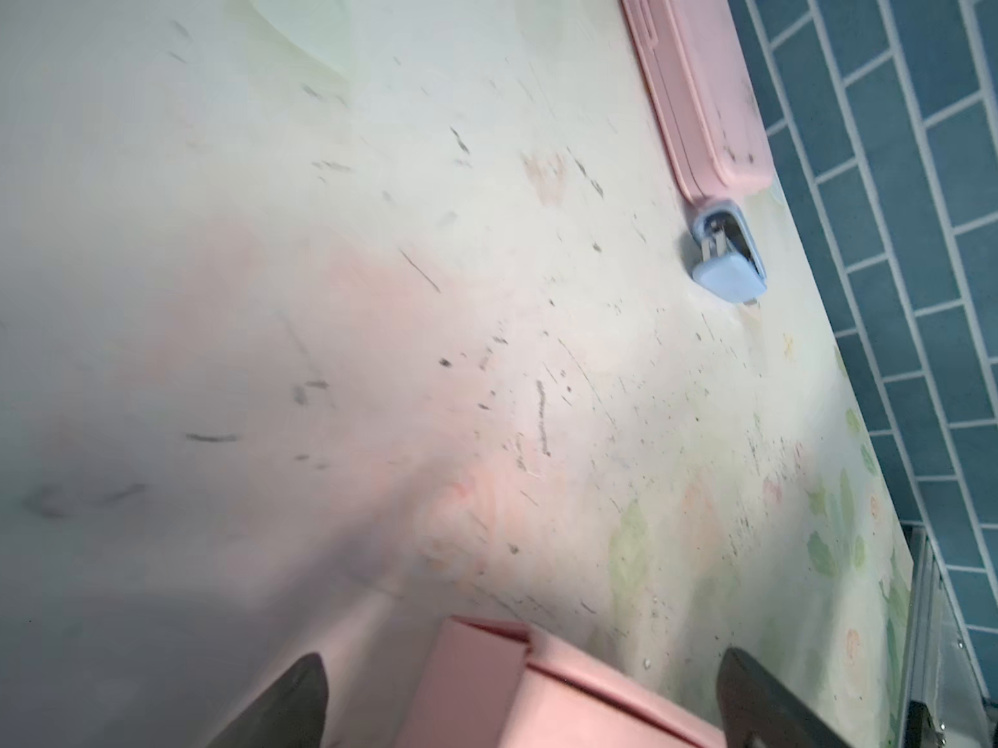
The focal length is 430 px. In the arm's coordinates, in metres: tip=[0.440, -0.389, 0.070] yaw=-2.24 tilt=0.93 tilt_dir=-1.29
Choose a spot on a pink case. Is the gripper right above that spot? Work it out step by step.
Pink case: pixel (687, 46)
Going straight down, the gripper lands at: (416, 634)
Gap right in the image: about 0.133 m
Gap up in the image: about 0.280 m
Image right, in the arm's axes = (cos(yaw), sin(yaw)) = (cos(-2.24), sin(-2.24)) = (-0.620, -0.784)
Image up, in the arm's axes = (-sin(yaw), cos(yaw)) = (0.784, -0.620)
Move = gap right * image right + gap up * image up = 0.133 * (-0.620, -0.784) + 0.280 * (0.784, -0.620) = (0.137, -0.278) m
Target = tip + move = (0.440, -0.389) + (0.137, -0.278) = (0.577, -0.667) m
Length of the move = sqrt(0.137^2 + (-0.278)^2) = 0.310 m
Lined up (within 0.02 m)? 0.310 >= 0.02, so no
